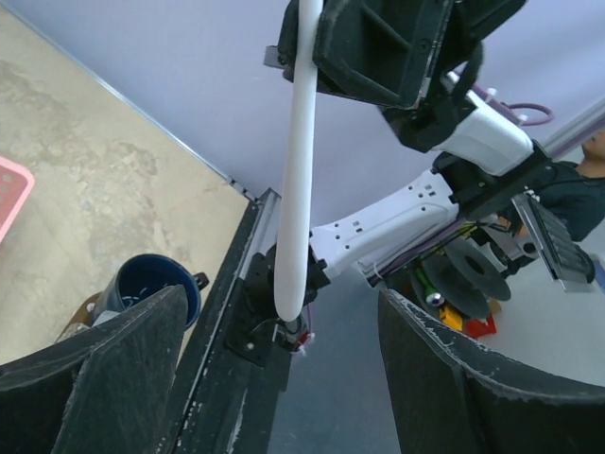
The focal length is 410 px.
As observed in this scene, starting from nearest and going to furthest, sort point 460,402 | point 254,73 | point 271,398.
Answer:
point 460,402 → point 271,398 → point 254,73

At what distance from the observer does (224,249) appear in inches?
26.36

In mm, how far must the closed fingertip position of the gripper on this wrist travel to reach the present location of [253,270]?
528

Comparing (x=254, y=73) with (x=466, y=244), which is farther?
(x=466, y=244)

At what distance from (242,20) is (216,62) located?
0.288ft

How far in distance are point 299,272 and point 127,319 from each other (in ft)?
0.26

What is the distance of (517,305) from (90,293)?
299.3cm

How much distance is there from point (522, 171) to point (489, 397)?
470 millimetres

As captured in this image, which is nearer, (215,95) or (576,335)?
(215,95)

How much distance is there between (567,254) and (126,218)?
0.75 meters

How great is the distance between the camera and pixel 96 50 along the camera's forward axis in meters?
0.73

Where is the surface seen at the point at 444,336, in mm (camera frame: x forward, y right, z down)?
(96, 34, 26)

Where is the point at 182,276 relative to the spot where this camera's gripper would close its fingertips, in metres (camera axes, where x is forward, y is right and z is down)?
(0.290, -0.121, 0.028)

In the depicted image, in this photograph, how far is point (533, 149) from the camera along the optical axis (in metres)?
0.46

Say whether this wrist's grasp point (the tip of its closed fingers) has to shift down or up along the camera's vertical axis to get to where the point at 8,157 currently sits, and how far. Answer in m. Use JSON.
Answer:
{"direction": "up", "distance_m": 0.111}

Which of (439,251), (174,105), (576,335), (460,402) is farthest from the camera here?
(576,335)

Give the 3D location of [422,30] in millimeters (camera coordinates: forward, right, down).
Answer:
(175, 51, -84)

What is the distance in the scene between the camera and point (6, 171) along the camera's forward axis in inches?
15.74

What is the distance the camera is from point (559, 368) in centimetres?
240.8

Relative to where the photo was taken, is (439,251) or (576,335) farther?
(576,335)

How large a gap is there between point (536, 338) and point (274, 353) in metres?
2.60

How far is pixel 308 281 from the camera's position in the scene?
526mm

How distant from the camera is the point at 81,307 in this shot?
42.6cm

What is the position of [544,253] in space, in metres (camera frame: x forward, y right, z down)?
(0.668, 0.397, 0.043)

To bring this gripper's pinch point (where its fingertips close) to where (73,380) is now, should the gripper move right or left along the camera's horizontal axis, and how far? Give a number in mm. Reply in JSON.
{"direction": "left", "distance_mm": 34}

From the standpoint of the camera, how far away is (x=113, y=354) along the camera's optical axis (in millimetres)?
90

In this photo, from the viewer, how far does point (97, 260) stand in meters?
0.50
